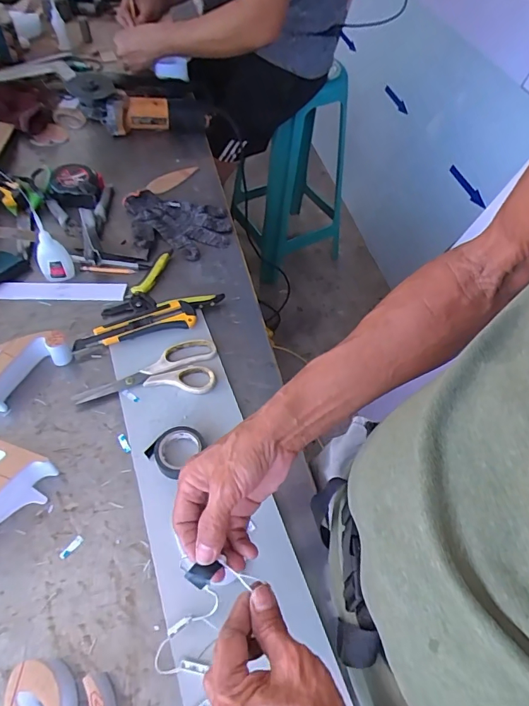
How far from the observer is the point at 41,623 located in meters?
0.412

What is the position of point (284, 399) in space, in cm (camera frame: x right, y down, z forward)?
(1.7, 4.0, 37.5)

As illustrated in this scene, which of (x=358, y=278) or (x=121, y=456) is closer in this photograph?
(x=121, y=456)

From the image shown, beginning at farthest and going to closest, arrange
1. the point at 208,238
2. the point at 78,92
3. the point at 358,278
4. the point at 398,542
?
the point at 358,278 > the point at 78,92 > the point at 208,238 > the point at 398,542

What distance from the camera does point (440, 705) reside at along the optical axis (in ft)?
0.768

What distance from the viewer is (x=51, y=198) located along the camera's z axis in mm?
750

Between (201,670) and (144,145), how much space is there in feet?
2.992

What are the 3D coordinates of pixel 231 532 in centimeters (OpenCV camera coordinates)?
(-2.9, 16.0, 38.8)

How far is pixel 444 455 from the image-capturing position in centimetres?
26.4

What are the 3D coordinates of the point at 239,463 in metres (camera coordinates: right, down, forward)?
(-0.020, 0.088, 0.350)

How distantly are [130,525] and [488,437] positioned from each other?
0.373 metres

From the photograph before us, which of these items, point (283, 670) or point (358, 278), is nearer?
point (283, 670)

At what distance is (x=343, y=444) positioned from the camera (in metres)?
0.501

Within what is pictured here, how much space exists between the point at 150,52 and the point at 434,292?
0.946m

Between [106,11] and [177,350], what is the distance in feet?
3.813

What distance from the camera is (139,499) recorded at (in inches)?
19.00

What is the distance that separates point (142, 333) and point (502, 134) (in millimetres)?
1782

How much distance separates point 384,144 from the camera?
1732 millimetres

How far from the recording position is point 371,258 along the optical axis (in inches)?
72.77

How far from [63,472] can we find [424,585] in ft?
1.341

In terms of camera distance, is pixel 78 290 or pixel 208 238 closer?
pixel 78 290

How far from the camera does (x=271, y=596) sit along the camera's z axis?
0.336 metres

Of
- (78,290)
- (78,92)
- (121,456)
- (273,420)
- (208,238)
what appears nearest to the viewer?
(273,420)
